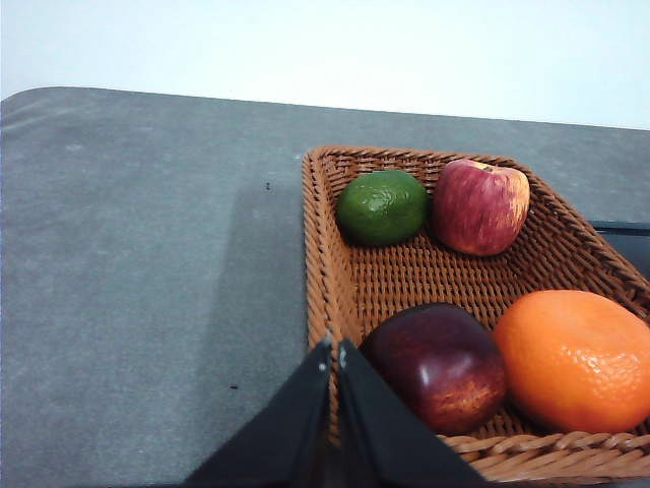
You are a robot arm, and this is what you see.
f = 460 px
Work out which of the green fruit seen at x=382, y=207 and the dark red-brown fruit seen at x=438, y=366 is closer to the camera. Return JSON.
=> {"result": "dark red-brown fruit"}
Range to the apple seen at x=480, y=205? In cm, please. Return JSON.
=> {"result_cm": 33.2}
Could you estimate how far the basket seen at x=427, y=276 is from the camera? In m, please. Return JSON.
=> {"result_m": 0.343}
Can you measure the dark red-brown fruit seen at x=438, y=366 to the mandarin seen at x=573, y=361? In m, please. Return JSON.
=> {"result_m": 0.063}
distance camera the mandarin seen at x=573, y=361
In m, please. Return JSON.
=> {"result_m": 0.206}
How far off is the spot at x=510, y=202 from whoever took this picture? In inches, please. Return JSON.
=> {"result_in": 13.1}
